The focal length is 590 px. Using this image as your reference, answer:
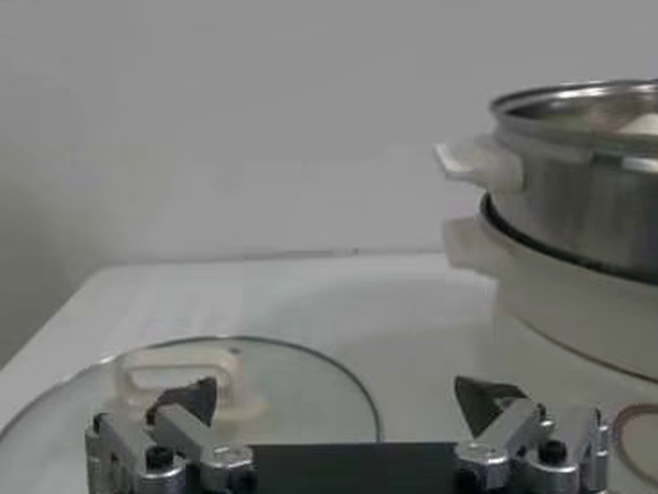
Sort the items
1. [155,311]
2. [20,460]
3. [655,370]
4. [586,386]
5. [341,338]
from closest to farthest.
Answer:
[655,370] → [586,386] → [20,460] → [341,338] → [155,311]

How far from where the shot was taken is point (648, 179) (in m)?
0.282

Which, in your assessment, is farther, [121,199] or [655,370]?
[121,199]

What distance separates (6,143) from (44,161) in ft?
0.164

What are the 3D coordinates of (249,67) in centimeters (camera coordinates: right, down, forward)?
(-9.3, -20.8, 68.6)

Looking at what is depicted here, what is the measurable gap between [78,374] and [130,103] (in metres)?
0.338

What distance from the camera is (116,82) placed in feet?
2.266

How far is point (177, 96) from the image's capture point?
69.7cm

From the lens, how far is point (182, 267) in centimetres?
74.8

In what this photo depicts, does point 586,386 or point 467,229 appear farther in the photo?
point 467,229

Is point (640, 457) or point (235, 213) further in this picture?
point (235, 213)

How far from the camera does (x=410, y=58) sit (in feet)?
2.242

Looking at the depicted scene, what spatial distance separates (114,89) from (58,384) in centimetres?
36.2

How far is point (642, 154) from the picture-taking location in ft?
0.924

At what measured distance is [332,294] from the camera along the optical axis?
2.143 ft

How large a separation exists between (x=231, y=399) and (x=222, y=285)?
0.945ft

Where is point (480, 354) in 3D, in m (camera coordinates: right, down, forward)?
(0.132, 0.094, 0.524)

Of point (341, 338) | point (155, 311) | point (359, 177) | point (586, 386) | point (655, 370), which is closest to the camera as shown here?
point (655, 370)

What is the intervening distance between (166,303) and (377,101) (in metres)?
0.335

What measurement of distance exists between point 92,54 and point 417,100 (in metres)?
0.383

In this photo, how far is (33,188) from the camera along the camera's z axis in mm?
733

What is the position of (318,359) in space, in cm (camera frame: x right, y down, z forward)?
(-1.0, 9.9, 51.9)

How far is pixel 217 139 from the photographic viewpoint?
71.4cm
